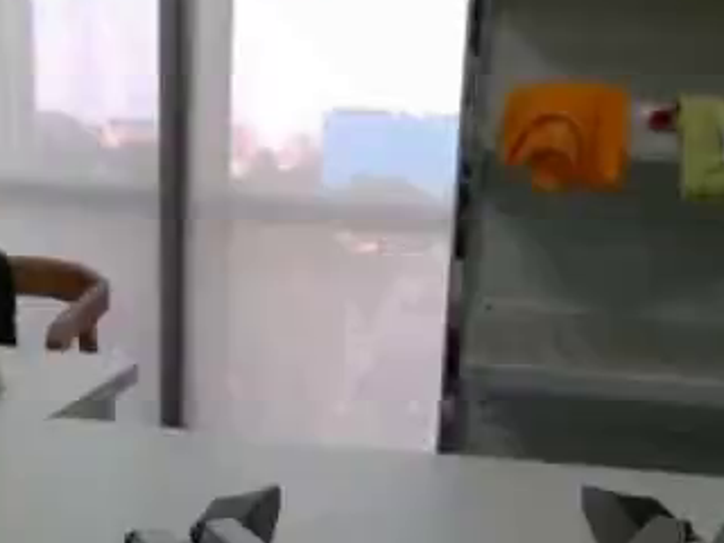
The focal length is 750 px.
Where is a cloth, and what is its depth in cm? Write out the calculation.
Location: (564, 121)
Edges: (501, 135), (627, 135)
Apparent size = 627 - 501 = 126 px
Actual size ≈ 18.3 cm
Distance = focal length × actual size / apparent size = 750 × 18.3 / 126 = 108.9 cm
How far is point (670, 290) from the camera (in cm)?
149.2
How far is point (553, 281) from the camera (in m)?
1.514
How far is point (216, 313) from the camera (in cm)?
185.6
